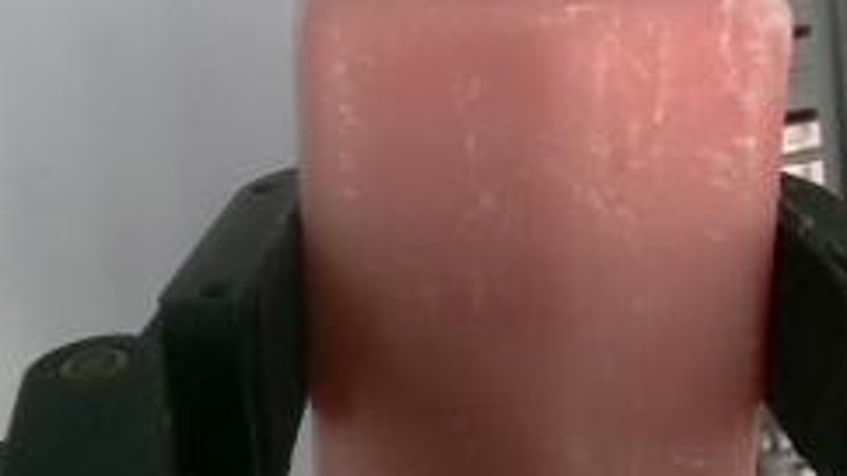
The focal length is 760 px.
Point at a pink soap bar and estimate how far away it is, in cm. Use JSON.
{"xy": [540, 96], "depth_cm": 7.6}
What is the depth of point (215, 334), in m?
0.067
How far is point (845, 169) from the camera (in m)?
0.152
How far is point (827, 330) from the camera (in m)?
0.075
